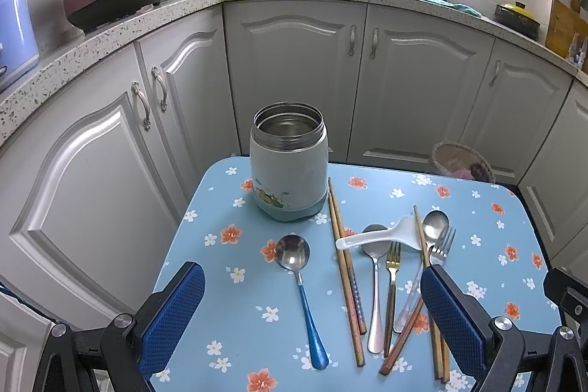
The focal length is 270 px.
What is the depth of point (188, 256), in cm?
31.2
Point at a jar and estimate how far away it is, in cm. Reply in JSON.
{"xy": [288, 147], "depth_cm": 27.7}
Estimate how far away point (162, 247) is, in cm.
56.3
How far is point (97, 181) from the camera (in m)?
0.332
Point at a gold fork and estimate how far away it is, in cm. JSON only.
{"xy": [395, 251], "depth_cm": 32.0}
